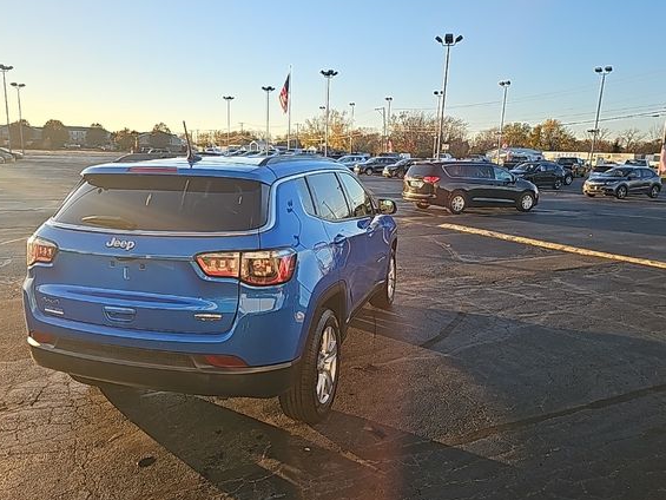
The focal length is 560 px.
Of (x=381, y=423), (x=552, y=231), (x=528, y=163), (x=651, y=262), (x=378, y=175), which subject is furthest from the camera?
(x=378, y=175)

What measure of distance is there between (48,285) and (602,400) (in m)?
4.06

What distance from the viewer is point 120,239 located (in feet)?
10.5

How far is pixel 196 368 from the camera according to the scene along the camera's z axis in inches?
124

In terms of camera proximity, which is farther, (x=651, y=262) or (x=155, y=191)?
(x=651, y=262)

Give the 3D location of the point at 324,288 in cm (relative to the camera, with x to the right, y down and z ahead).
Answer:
(-6, 26, 373)

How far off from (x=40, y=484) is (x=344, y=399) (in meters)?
2.07

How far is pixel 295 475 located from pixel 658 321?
17.2ft

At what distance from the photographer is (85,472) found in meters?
3.15

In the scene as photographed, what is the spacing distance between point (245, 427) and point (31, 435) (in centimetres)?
136

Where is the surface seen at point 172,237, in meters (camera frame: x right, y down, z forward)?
(-0.91, -0.07, 3.15)

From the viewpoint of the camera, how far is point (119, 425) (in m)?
3.68

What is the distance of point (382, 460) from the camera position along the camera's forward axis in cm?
336

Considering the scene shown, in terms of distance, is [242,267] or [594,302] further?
[594,302]

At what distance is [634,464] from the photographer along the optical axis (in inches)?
135

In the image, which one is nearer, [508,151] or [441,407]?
[441,407]

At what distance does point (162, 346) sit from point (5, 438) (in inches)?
52.5

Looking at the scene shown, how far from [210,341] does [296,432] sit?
1.01 m

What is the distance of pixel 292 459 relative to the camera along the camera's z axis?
11.0 ft

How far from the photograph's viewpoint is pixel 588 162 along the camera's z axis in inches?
2736

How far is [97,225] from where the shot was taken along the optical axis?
11.0 ft

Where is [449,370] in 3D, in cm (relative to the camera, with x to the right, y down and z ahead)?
(101, 105, 481)

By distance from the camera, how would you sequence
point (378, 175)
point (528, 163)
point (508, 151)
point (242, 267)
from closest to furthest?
point (242, 267) → point (528, 163) → point (378, 175) → point (508, 151)
